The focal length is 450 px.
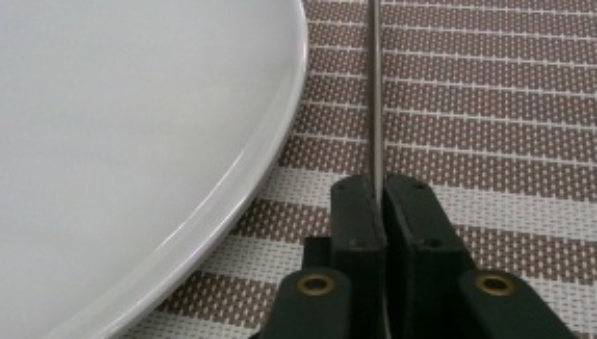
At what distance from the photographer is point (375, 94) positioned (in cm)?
13.4

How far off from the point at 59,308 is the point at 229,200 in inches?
1.82

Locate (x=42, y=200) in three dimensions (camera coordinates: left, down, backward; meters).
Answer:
(0.070, 0.009, -0.131)

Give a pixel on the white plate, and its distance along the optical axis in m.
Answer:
(55,146), 0.142 m

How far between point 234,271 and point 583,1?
147 mm

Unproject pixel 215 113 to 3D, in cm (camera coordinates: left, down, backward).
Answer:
(2.4, -1.7, -13.8)

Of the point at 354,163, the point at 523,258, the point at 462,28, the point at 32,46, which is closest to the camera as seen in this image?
the point at 523,258

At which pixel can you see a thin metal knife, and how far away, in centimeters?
[373, 94], 13.4 centimeters

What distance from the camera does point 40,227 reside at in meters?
0.126

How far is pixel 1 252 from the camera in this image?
0.123 metres

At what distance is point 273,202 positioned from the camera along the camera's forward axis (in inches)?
4.85

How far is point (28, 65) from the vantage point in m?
0.166

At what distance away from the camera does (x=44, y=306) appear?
10.9 cm

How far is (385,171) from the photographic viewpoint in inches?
4.14

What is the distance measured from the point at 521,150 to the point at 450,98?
27 millimetres

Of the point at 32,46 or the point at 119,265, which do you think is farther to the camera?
the point at 32,46

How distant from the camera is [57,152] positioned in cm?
14.1

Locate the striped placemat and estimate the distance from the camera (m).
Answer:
[546, 94], 0.130 m

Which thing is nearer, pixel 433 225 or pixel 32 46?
pixel 433 225

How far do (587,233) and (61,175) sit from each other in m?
0.142
